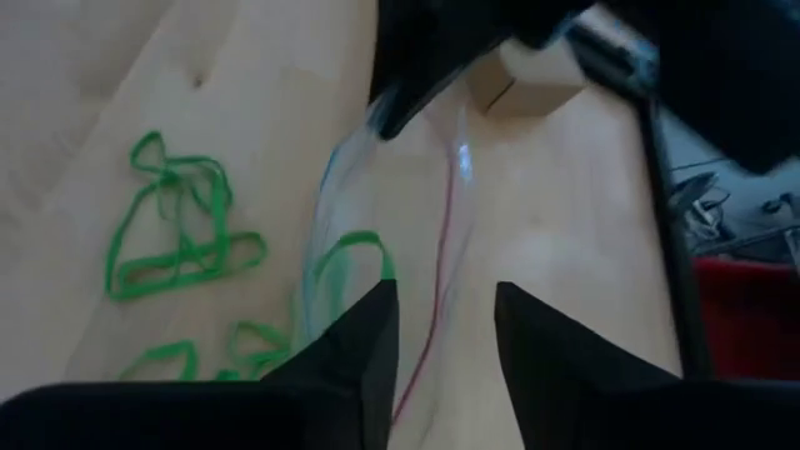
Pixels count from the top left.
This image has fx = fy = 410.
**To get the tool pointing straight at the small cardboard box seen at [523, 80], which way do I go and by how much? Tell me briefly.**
Approximately 9.4 cm right and 5.1 cm up.

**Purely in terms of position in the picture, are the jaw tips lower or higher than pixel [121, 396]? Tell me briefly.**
In the picture, the jaw tips appear higher than pixel [121, 396].

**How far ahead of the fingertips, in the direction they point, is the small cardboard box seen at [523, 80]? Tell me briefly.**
Looks like 28.7 cm.

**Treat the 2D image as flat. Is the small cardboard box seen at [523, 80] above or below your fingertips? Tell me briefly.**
In the 2D image, the small cardboard box seen at [523, 80] is above the fingertips.

